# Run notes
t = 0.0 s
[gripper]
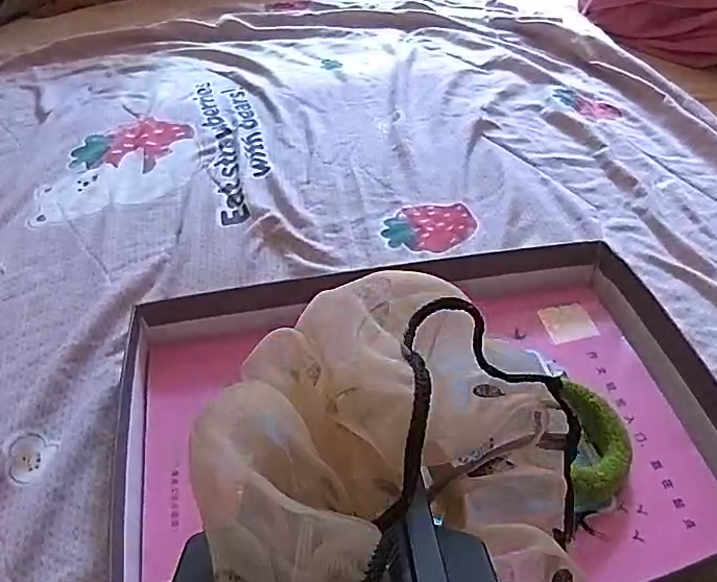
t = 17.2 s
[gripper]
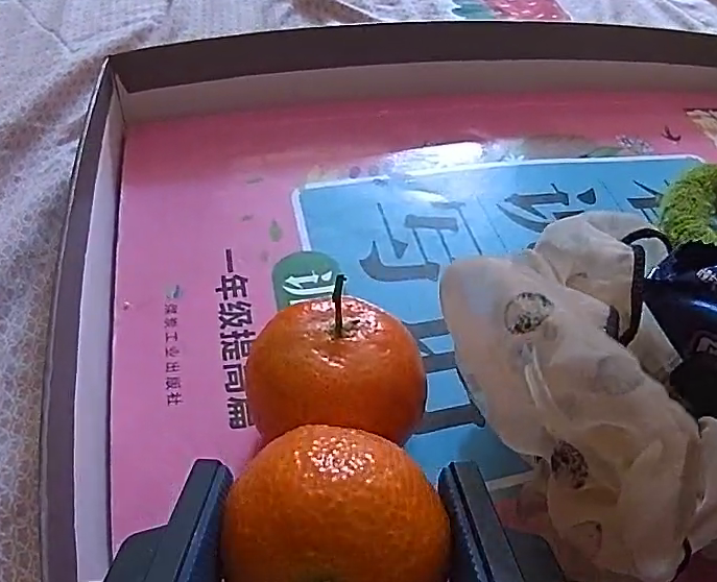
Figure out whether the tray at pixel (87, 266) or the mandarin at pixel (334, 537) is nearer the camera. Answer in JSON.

{"result": "mandarin"}

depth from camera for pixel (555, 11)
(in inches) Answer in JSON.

{"result_in": 12.9}

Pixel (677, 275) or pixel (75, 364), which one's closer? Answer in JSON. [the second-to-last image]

{"result": "pixel (75, 364)"}

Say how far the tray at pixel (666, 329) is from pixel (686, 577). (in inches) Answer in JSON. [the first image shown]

{"result_in": 6.2}

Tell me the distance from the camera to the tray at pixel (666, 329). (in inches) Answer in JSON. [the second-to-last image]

{"result_in": 13.6}

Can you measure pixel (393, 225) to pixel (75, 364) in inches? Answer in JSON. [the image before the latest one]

{"result_in": 9.6}

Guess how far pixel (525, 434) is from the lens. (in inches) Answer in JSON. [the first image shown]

{"result_in": 4.8}

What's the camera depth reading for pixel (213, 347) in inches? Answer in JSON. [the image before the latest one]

{"result_in": 14.7}

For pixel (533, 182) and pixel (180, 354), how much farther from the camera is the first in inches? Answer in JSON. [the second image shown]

{"result_in": 2.1}

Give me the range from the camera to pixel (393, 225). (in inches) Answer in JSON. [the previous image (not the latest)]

{"result_in": 18.5}

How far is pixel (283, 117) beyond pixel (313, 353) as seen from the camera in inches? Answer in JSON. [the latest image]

{"result_in": 4.1}

